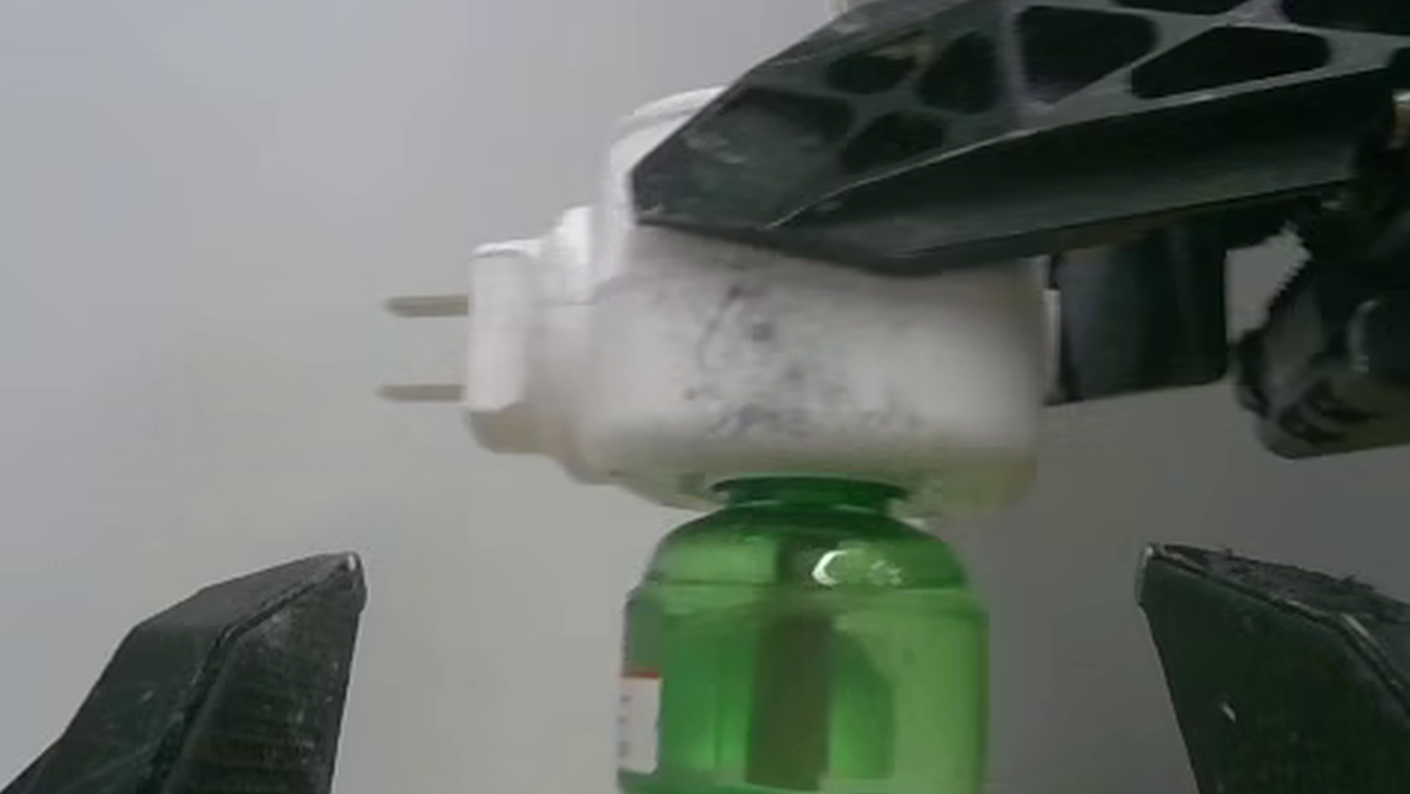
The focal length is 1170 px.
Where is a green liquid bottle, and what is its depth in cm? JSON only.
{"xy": [801, 688], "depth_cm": 11.8}
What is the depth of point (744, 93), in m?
0.115
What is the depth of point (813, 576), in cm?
12.0
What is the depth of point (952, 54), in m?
0.107
